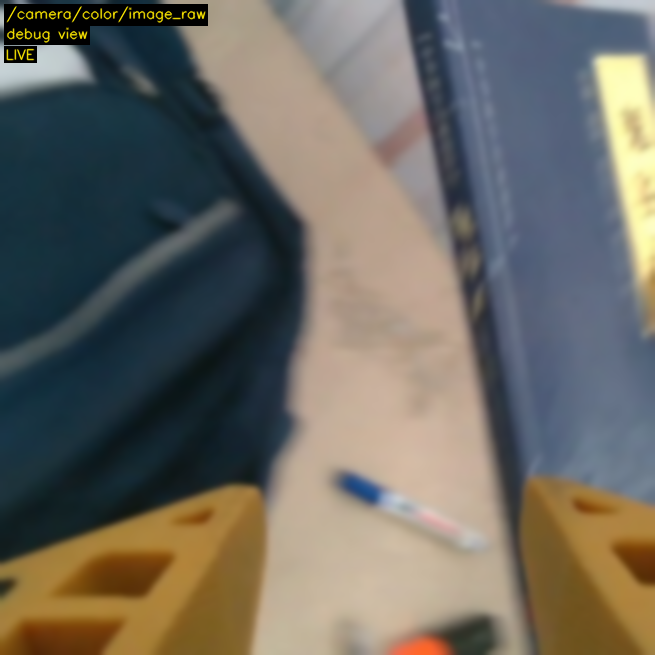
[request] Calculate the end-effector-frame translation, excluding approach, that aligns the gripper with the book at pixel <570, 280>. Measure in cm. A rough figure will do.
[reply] 4 cm to the right / 1 cm up
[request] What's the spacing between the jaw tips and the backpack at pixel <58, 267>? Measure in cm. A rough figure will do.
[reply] 22 cm
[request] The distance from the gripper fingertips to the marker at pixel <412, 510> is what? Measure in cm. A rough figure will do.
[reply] 36 cm
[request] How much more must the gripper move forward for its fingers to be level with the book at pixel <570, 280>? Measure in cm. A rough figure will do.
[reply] 6 cm
